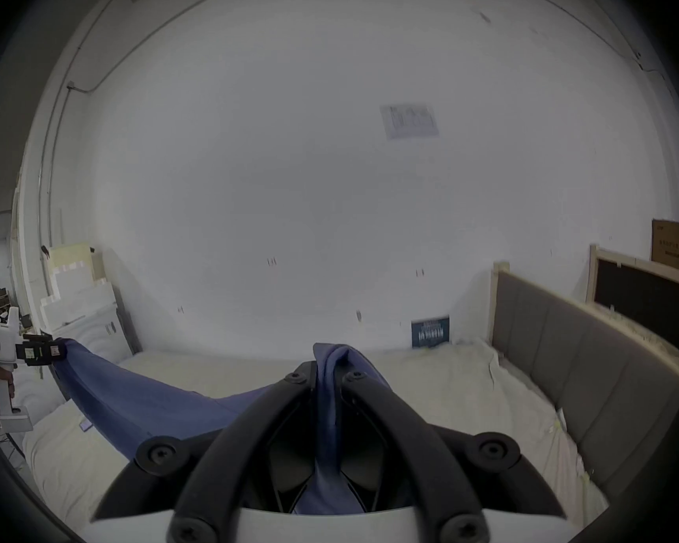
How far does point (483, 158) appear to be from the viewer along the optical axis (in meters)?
0.770

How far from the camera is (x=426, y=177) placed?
817 millimetres

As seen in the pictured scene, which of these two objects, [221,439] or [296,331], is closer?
[221,439]

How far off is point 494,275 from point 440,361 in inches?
16.42

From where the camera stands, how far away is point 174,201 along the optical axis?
3.038 feet

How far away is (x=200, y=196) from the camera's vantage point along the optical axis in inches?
35.82

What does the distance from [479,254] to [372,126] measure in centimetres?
71.0

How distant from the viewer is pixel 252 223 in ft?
3.005

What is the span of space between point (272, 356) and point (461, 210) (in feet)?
3.629

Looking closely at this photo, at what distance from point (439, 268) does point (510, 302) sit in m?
0.330

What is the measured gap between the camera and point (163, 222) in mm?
955

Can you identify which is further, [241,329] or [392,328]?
[241,329]

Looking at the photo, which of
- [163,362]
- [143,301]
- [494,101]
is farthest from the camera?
[143,301]

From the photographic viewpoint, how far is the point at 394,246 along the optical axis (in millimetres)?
887

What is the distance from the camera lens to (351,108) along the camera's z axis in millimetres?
780

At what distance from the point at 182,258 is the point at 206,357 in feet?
1.834

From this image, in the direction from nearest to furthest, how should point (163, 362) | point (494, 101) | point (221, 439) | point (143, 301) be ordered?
1. point (221, 439)
2. point (494, 101)
3. point (163, 362)
4. point (143, 301)

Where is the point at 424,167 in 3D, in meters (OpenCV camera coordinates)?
(0.350, -0.420, 0.809)

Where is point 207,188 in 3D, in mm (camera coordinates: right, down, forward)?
(-629, -396, 899)

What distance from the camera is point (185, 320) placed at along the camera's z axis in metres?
1.065

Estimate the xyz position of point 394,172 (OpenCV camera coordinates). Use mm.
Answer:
(225, -393, 826)

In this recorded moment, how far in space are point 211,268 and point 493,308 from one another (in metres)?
1.305

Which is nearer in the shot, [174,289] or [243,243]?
[243,243]
